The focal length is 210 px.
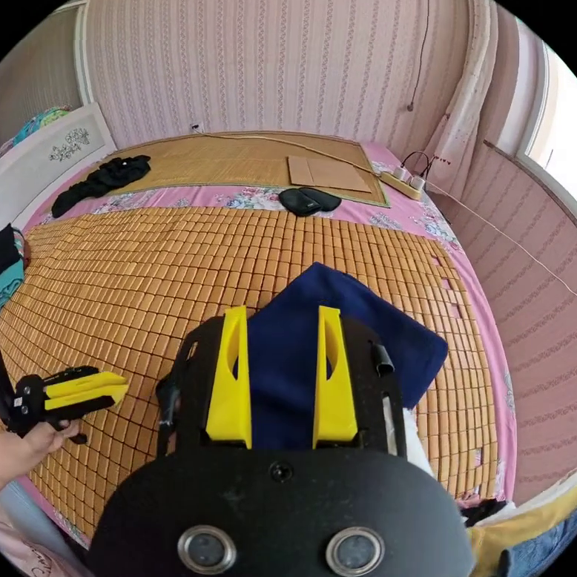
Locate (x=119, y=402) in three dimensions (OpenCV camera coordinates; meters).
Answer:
(-0.282, 0.184, 0.244)

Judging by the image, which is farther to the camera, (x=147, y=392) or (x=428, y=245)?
(x=428, y=245)

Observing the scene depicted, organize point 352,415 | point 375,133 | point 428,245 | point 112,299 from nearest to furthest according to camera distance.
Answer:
point 352,415
point 112,299
point 428,245
point 375,133

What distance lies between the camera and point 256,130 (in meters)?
1.19

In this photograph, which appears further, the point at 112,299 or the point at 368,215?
the point at 368,215

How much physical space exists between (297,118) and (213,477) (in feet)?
5.41

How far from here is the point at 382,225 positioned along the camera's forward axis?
57.0cm

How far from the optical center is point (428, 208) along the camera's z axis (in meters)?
0.69

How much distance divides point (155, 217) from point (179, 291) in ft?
1.08

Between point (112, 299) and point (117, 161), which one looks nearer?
point (112, 299)

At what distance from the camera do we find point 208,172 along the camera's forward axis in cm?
74.2

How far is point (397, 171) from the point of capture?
74.0 cm

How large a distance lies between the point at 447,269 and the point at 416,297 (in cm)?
18.4

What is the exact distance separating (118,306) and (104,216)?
493mm

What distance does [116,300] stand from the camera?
35.8 centimetres

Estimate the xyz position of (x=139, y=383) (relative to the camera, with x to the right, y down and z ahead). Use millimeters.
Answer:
(-249, 153, 271)

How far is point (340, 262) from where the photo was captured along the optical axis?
0.46 metres

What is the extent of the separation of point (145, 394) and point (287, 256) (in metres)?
0.38

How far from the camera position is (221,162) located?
2.658 ft

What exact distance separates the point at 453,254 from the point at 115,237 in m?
1.02

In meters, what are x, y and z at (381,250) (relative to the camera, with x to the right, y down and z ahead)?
(0.235, -0.099, 0.497)

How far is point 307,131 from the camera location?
4.012 ft

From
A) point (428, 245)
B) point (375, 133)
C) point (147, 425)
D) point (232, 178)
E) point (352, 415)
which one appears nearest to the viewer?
point (352, 415)
